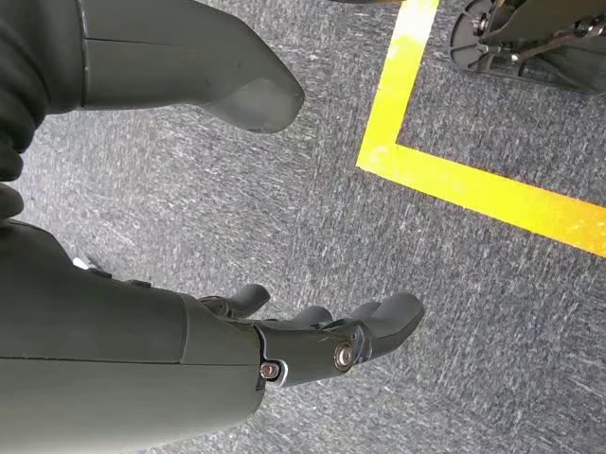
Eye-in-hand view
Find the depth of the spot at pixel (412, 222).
68.6 cm
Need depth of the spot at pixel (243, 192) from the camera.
91.8 cm
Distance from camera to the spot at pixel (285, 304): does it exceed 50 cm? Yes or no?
yes
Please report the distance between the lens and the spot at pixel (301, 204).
82.4 cm
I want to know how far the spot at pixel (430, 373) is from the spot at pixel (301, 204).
37.9 cm
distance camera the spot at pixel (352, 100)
72.5 cm
